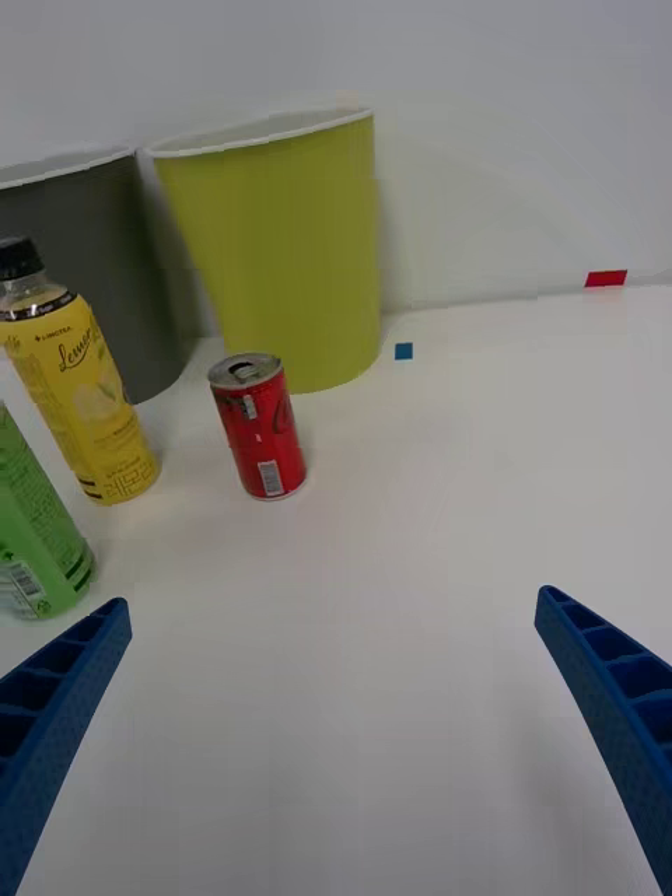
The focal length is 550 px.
Of the two upright gridlines in a rule-of-thirds overlay, which one, right or left, is more distant from the yellow bottle at [79, 396]?
right
If a laser pointer's dot moved from the red can at [258, 426] to the yellow bottle at [79, 396] on a screen displaying this picture, would it travel left or right?
left
